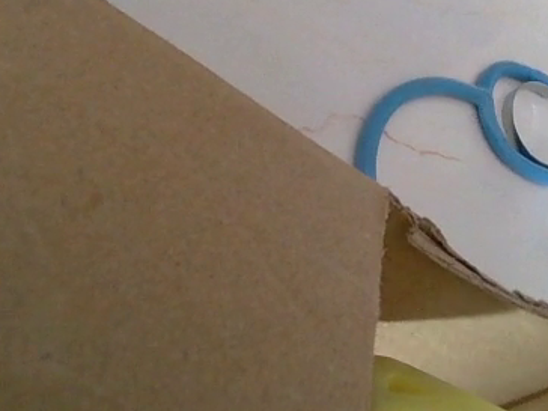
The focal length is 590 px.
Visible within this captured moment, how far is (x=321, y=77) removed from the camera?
0.855 ft

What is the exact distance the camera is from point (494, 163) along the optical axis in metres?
0.29

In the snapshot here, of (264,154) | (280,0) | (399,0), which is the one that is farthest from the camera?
(399,0)

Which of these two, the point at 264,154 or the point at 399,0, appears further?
the point at 399,0

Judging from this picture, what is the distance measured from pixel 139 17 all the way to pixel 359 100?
0.10 m

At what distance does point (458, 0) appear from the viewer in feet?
1.03

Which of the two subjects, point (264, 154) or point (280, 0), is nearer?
point (264, 154)

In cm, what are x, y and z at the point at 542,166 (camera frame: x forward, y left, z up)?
(30.0, -14.3, 2.1)

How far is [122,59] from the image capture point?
6.8cm

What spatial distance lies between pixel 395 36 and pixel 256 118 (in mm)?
233

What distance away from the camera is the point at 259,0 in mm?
257

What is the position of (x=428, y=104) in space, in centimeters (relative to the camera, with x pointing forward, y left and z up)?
(28.4, -7.6, 5.0)

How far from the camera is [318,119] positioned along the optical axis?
0.836ft

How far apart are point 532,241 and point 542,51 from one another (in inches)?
4.82

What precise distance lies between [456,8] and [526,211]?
0.12 metres

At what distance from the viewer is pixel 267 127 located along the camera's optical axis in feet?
0.24

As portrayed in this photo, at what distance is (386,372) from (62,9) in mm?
63

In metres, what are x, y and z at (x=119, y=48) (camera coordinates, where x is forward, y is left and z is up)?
(0.069, 0.017, 0.018)

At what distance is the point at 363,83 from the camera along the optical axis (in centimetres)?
27.0

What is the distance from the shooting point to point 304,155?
75 mm

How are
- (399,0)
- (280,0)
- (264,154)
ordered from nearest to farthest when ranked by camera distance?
(264,154) → (280,0) → (399,0)
